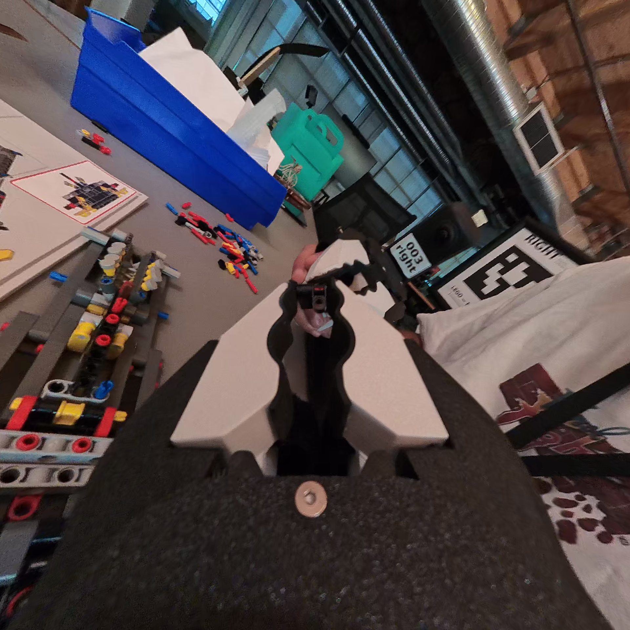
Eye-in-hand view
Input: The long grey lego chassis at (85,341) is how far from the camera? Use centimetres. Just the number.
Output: 14.2
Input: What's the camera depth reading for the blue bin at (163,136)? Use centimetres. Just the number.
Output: 36.2
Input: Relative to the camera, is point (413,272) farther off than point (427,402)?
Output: yes
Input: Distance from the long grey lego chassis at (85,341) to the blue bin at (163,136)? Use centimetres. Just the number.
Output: 34.9
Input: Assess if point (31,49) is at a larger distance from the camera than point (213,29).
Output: no
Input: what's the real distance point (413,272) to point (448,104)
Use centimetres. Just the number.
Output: 590.2
